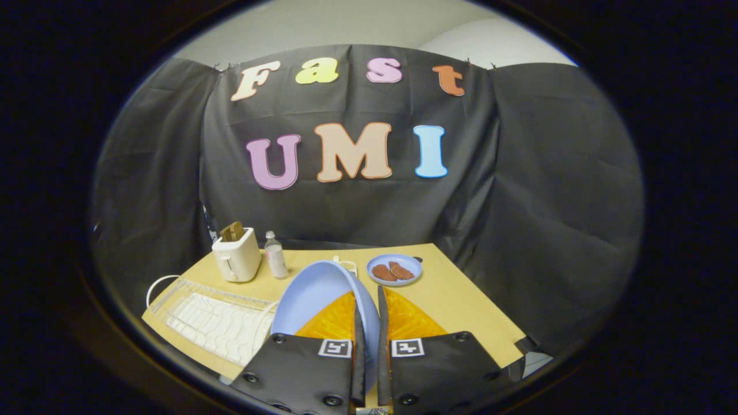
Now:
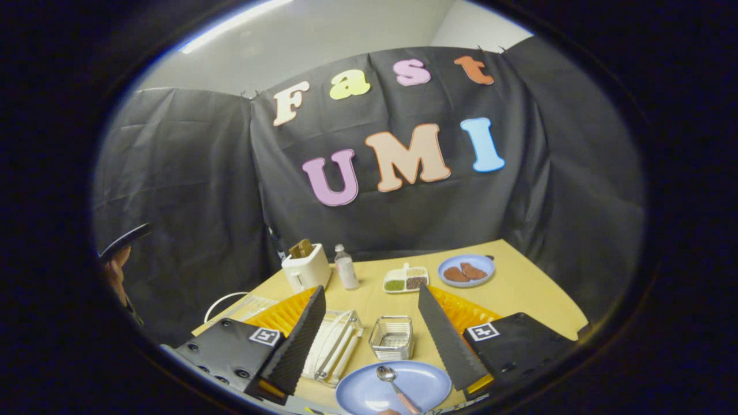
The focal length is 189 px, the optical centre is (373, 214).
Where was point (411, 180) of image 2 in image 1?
[352, 174]
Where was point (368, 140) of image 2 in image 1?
[317, 129]
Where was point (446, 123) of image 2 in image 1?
[400, 125]
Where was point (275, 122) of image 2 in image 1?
[233, 97]
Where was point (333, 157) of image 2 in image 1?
[279, 140]
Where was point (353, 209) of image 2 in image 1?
[289, 195]
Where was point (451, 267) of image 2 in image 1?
[380, 264]
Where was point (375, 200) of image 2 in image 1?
[312, 190]
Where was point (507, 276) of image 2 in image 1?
[434, 280]
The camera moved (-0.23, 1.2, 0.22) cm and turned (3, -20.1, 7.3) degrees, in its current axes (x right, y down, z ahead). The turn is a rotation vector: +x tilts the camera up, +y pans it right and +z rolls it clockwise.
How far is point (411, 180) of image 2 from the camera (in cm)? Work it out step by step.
Match in image 1: (352, 174)
Lens distortion: too large to triangulate
Depth ≈ 87.8 cm
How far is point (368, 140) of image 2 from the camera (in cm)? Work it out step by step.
Match in image 1: (317, 129)
Lens distortion: too large to triangulate
Depth ≈ 88.2 cm
